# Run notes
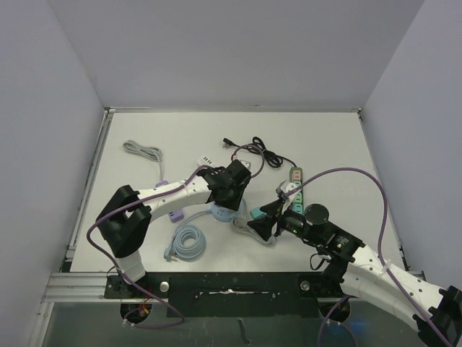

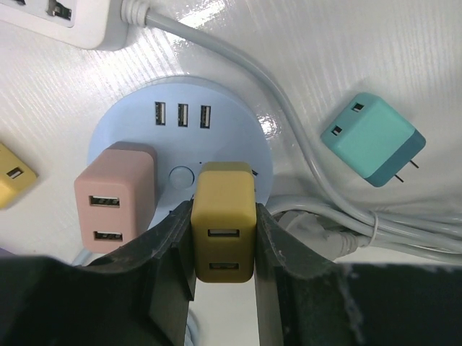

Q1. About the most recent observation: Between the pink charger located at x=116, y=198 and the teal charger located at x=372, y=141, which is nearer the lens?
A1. The pink charger

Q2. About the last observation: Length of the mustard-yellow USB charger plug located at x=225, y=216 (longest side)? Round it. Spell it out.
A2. Six centimetres

